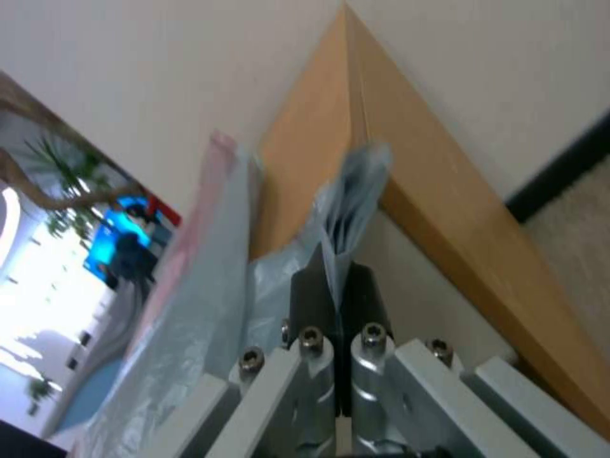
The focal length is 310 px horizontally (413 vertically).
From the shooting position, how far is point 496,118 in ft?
1.597

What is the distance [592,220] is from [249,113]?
1.846 ft

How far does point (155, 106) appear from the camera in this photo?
517mm

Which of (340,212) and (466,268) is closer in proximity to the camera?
(340,212)

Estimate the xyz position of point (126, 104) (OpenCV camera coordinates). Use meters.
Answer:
(-0.304, -0.161, 0.520)

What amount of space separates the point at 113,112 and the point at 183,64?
0.501ft

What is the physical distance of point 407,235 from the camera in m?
0.178

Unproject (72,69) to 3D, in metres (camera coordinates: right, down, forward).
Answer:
(-0.382, -0.199, 0.500)

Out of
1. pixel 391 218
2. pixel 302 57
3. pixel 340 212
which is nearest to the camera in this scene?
pixel 340 212

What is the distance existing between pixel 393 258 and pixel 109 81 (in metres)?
0.533

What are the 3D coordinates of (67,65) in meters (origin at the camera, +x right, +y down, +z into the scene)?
(-0.389, -0.203, 0.498)

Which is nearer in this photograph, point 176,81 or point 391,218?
point 391,218

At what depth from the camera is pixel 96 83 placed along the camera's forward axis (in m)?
0.508

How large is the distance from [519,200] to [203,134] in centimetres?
56.7

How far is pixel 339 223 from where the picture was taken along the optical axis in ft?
0.400

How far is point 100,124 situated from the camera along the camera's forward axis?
21.29 inches

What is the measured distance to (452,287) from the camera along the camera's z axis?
19.4cm

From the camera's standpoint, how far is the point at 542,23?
0.425 m

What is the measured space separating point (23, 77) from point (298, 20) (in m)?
0.470

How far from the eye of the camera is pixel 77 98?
523mm

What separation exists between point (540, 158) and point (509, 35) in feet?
0.574

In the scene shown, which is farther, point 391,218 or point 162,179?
point 162,179

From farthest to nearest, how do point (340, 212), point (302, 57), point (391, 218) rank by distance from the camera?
1. point (302, 57)
2. point (391, 218)
3. point (340, 212)
